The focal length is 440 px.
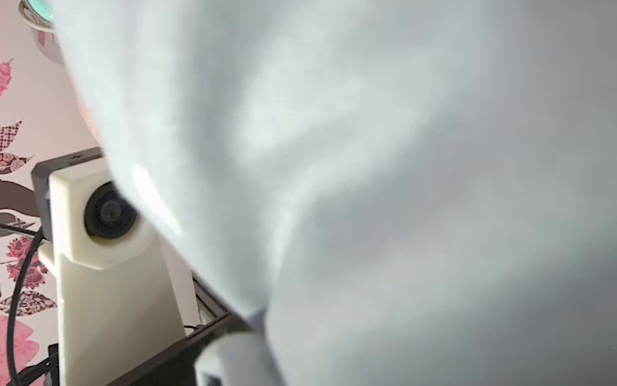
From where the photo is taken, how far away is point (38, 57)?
679 millimetres

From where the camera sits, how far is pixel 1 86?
0.655 metres

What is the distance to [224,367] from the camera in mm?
76

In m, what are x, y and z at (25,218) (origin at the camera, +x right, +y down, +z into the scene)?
(-0.473, 0.040, 0.684)

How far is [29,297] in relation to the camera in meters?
0.694

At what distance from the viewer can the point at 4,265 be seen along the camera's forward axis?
0.671 meters

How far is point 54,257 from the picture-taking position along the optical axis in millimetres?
157

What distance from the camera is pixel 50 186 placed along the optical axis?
145 millimetres

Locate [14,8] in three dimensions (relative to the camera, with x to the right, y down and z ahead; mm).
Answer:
(-497, -288, 657)

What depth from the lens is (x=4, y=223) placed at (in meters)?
0.671

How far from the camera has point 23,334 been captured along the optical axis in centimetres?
69.1
